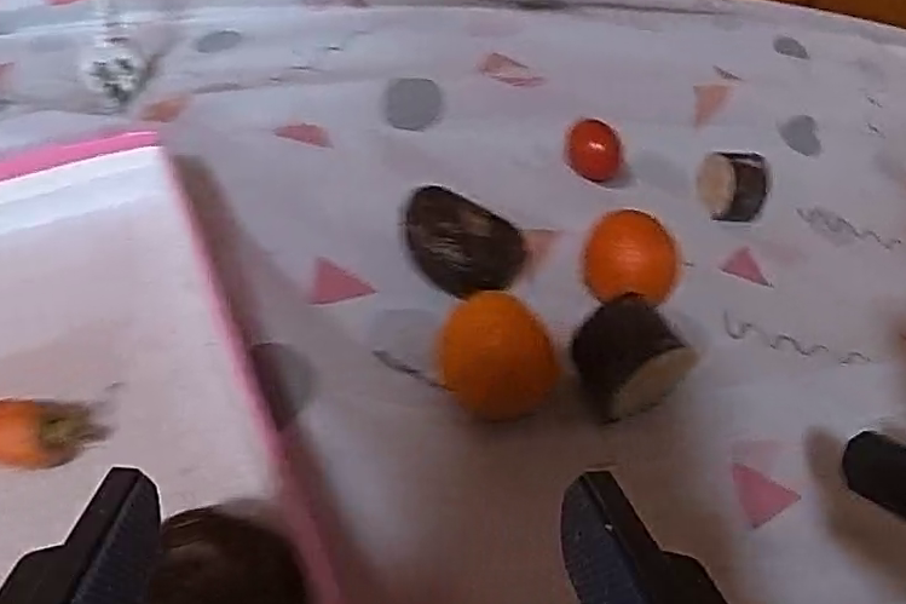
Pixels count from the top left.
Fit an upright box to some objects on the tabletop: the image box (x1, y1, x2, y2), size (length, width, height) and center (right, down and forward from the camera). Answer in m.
1. orange fruit: [435, 291, 559, 421], [0.035, 0.028, 0.032], [0.013, 0.021, 0.230] m

